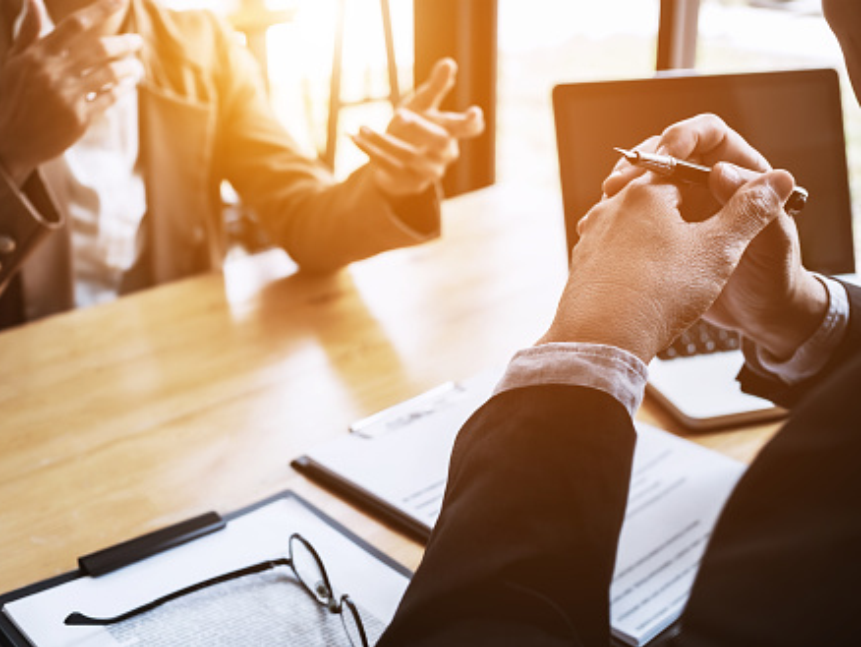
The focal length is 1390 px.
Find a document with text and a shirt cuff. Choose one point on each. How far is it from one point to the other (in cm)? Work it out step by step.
Document with text: pixel (651, 516), depth ≈ 97.0 cm
Shirt cuff: pixel (580, 370), depth ≈ 75.5 cm
Gap across the image ≈ 13.6 cm
Depth gap = 97.0 - 75.5 = 21.5 cm
Straight-line distance = sqrt(gap across the image^2 + depth gap^2) = sqrt(13.6^2 + 21.5^2) = 25.4 cm
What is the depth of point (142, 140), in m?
1.561
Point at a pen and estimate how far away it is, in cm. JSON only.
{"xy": [696, 174], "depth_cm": 82.2}
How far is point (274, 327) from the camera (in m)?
1.294
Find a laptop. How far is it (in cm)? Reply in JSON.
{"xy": [777, 136], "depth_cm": 107.2}
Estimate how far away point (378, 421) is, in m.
1.101
